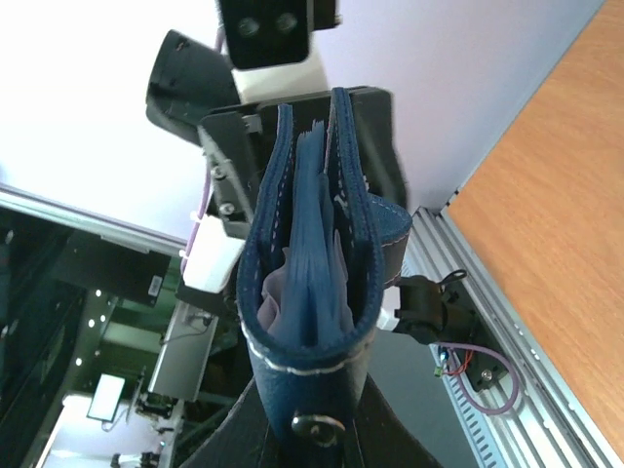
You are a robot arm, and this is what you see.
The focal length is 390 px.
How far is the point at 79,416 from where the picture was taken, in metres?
3.37
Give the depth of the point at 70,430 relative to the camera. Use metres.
3.33
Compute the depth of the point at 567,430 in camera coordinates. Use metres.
0.45
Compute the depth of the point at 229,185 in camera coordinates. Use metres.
0.20
